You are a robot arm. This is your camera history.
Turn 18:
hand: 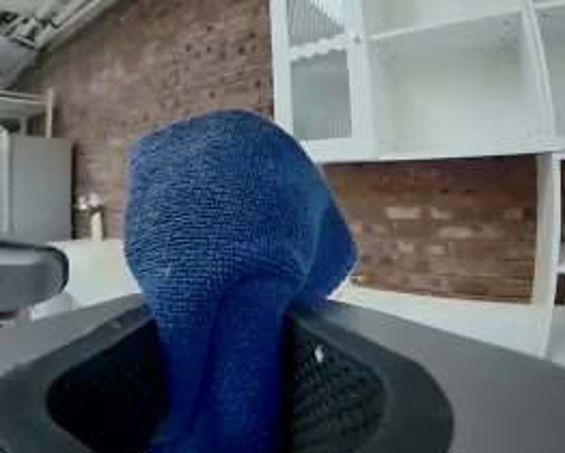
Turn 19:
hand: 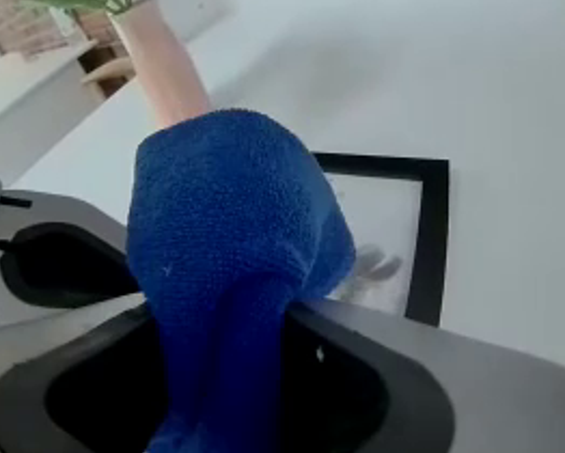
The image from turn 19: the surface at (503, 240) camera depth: 17 cm.
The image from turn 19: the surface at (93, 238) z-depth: 14 cm.
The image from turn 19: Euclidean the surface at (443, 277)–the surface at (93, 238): 16 cm.
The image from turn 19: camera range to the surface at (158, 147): 10 cm.
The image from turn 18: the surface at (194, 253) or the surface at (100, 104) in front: The surface at (194, 253).
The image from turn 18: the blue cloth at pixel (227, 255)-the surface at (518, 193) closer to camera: The blue cloth at pixel (227, 255).
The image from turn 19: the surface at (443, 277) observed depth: 15 cm.
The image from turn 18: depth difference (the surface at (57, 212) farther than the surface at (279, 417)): 205 cm.
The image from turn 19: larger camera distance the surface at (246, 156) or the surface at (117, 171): The surface at (117, 171).
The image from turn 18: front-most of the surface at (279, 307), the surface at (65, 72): The surface at (279, 307).
